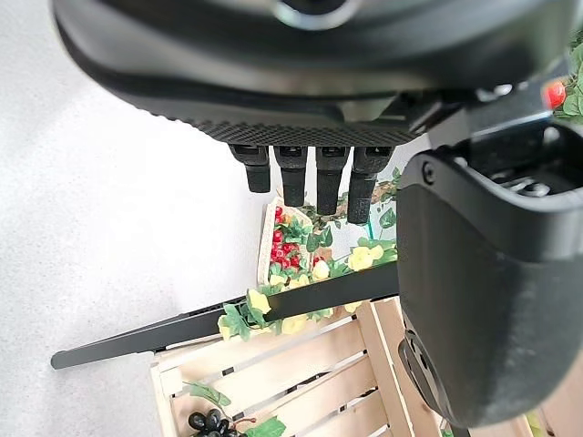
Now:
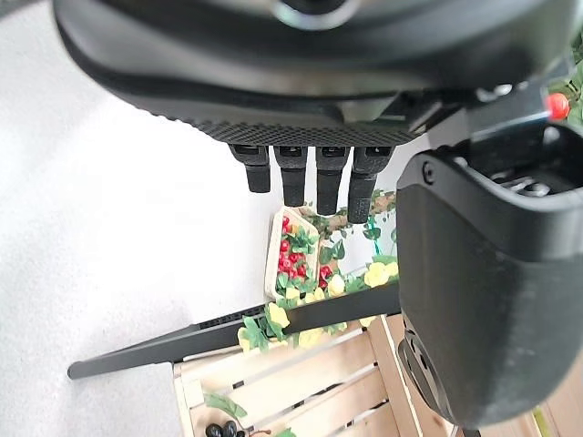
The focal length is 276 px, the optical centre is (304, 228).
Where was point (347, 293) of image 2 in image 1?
[331, 278]
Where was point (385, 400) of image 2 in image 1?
[374, 387]
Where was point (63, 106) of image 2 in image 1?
[43, 90]
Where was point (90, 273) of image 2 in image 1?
[74, 262]
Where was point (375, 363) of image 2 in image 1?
[365, 351]
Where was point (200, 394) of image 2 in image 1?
[180, 383]
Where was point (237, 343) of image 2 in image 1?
[218, 331]
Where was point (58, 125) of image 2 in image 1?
[39, 109]
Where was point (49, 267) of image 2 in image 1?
[30, 255]
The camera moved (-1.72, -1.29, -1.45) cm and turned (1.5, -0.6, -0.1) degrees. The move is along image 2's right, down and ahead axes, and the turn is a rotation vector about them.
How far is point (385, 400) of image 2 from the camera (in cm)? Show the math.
In image 1: (374, 387)
Lens distortion: small
With the camera's turn undone = (374, 387) rotated by (-1.5, 0.6, 0.1) degrees = (378, 397)
Parallax in x = 378 − 385 = -7 px, too small to triangulate
Depth by eye ≈ 53.4 cm
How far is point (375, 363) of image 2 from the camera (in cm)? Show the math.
In image 1: (365, 351)
Lens distortion: small
With the camera's turn undone = (365, 351) rotated by (-1.5, 0.6, 0.1) degrees = (369, 360)
Parallax in x = 369 − 375 = -6 px, too small to triangulate
Depth by eye ≈ 55.4 cm
